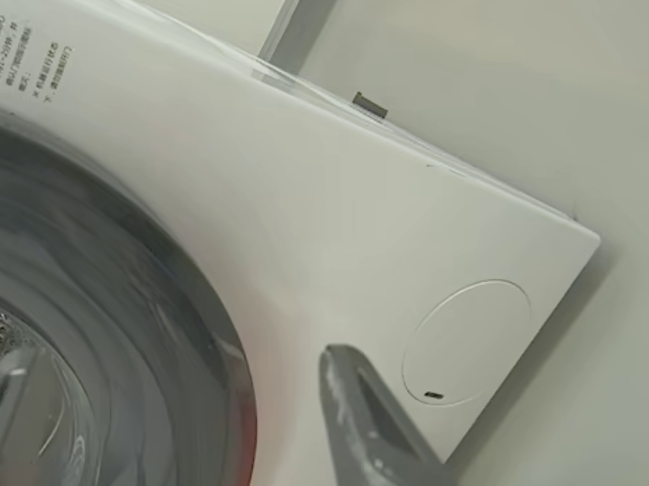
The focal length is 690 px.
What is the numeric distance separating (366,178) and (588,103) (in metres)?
0.307

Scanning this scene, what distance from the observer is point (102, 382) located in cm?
40.9

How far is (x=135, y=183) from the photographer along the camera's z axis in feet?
1.255

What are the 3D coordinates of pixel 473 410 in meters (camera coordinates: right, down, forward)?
(0.118, 0.135, 0.564)

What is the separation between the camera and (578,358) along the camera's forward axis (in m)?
0.578

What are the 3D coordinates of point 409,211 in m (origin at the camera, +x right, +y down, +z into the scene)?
(0.053, -0.019, 0.475)

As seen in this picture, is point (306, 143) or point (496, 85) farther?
point (496, 85)

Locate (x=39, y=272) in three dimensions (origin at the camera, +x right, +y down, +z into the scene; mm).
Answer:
(-158, 15, 364)

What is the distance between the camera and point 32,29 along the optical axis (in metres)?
0.339

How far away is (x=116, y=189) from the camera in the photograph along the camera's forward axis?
1.171 feet

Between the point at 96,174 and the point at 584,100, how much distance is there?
0.481 metres

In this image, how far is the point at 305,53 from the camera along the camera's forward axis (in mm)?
1169

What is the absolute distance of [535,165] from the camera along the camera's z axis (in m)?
0.694

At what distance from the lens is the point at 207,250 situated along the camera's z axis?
0.415m

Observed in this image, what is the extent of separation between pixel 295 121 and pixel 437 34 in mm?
541

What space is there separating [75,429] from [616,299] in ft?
1.381

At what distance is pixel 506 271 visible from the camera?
531 millimetres

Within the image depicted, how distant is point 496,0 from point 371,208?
0.464 meters

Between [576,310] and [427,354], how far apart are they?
14.9 cm
